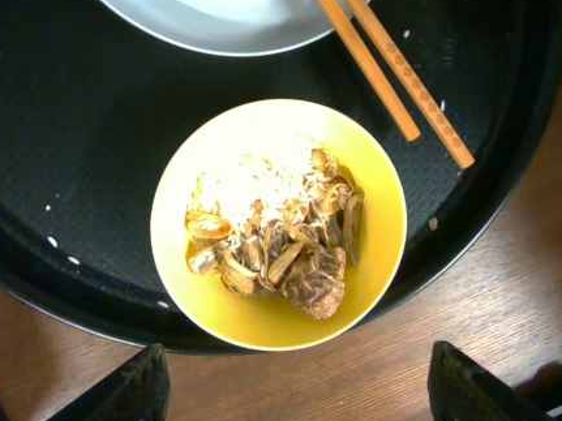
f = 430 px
Input: How far forward of the tool tip is the wooden chopstick at column 348, row 34, along the tool axis?
Output: approx. 15.2 cm
Input: How far should you strafe to line up with the wooden chopstick at column 348, row 34?
Output: right by 2.3 cm
Input: wrist view, fingers at the wooden chopstick at column 348, row 34, up or down?
Output: up
